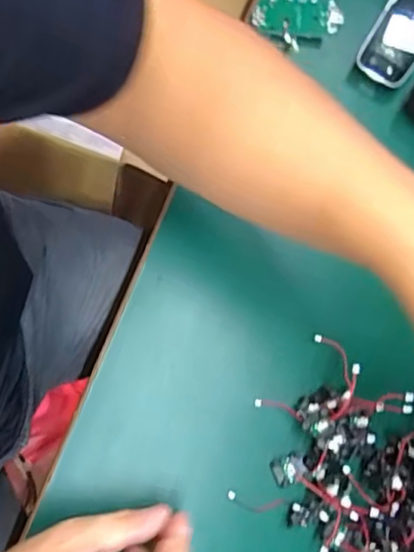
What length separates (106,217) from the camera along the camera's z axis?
640mm

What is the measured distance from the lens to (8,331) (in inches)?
17.99

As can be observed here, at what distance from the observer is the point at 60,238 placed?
595 mm

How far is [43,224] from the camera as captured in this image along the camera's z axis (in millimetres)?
588

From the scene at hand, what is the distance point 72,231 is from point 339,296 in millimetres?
290

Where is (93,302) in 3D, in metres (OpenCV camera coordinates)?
(-0.126, 0.030, 0.614)

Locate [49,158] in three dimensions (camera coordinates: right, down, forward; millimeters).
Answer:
(-170, -123, 610)

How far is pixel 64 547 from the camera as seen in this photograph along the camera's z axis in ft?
1.014

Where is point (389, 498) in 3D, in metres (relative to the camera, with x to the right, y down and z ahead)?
(0.129, 0.160, 0.407)

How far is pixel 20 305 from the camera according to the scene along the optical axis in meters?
0.461

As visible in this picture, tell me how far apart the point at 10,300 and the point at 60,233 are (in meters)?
0.167

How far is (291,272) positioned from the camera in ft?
1.650

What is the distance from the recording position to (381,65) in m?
0.518

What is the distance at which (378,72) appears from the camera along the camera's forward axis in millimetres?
515

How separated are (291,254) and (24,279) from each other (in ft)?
0.745
